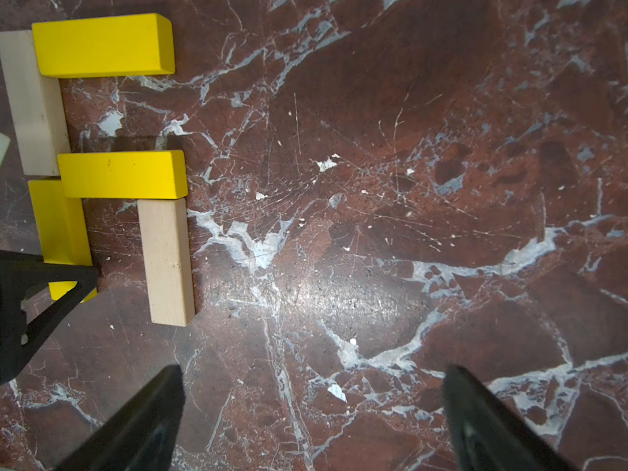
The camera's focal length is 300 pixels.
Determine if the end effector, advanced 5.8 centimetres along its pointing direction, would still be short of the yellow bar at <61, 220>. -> yes
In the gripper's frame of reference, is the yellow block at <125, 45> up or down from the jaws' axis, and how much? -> up: 8.9 centimetres
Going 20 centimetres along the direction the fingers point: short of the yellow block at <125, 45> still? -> no
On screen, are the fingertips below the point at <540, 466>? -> no
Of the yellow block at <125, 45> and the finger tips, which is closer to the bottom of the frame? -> the finger tips
